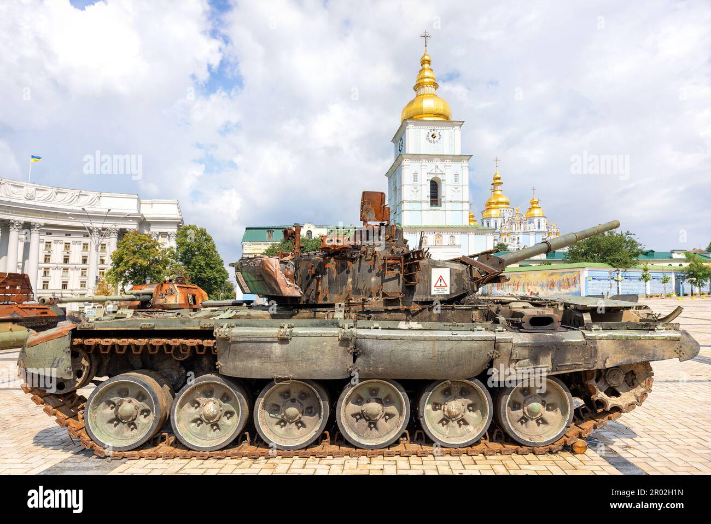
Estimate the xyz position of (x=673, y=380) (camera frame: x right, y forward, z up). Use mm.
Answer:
(8828, 10891, -3287)

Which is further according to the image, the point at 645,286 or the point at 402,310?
the point at 645,286

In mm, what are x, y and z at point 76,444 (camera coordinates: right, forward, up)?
(-4726, 6641, -3087)

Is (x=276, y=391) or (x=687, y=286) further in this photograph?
(x=687, y=286)

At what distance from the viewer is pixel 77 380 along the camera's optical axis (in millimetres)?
6316

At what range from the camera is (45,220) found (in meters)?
57.8

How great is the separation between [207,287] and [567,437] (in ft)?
133

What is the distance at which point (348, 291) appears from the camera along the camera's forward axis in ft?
23.2

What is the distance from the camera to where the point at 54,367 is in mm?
5961

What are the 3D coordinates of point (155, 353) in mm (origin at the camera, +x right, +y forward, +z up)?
(-3255, 6371, -1488)

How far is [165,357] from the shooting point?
6625 mm

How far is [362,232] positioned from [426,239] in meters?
47.6

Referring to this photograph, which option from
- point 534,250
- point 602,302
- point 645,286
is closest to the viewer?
point 602,302

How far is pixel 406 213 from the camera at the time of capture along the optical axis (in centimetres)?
5409

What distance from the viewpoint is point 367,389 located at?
6.32m

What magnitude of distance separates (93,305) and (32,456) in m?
41.6

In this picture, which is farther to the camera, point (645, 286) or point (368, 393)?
point (645, 286)

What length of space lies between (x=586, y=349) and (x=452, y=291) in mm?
2336

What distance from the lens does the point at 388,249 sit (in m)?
7.39

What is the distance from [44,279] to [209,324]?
71599 mm

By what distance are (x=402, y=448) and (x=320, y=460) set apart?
1.27 m

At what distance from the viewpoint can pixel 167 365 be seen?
6.62 metres

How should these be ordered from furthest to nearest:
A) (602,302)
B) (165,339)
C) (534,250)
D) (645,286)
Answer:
1. (645,286)
2. (534,250)
3. (602,302)
4. (165,339)
